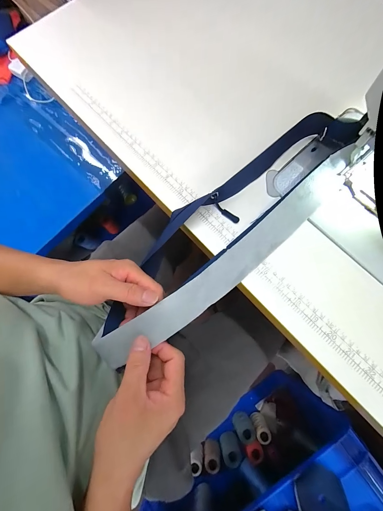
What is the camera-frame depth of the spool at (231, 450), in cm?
77.1
